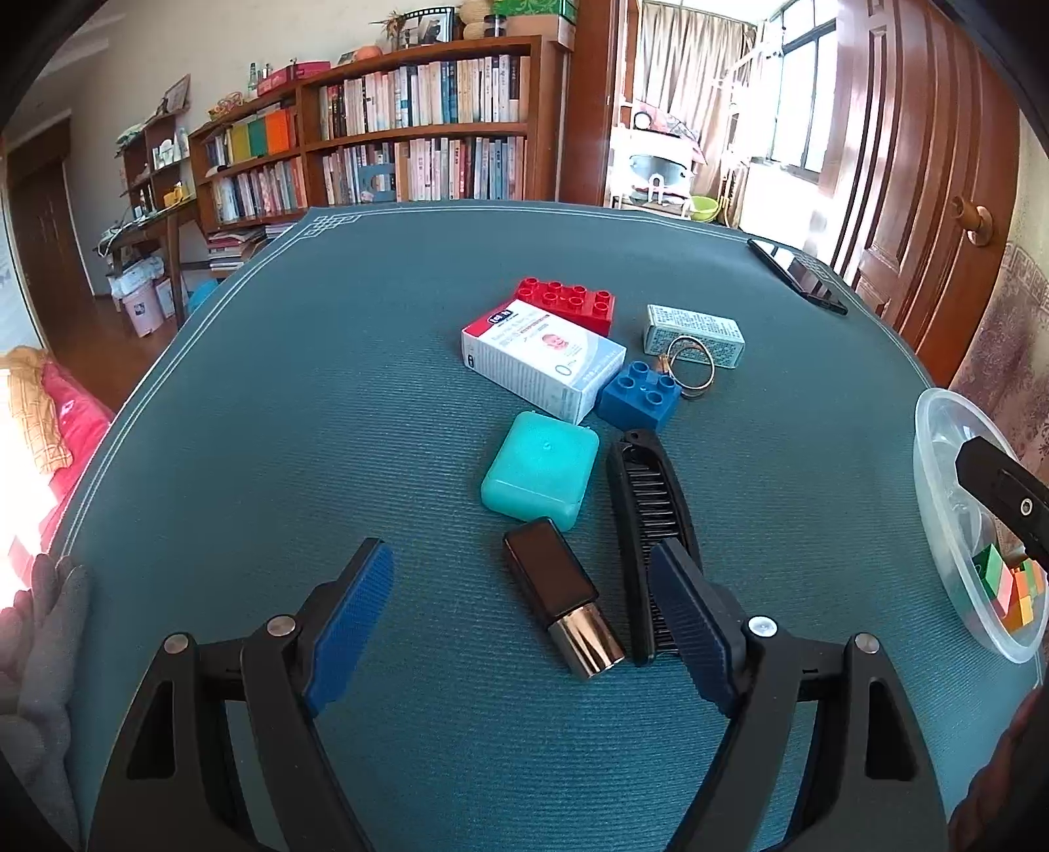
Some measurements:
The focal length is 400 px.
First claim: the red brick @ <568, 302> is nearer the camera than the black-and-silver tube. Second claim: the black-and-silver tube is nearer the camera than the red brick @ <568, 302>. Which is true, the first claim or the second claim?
The second claim

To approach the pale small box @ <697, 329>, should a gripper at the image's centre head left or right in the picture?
Right

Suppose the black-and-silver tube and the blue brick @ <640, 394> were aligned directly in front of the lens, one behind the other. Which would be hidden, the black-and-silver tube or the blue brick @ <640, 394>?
The blue brick

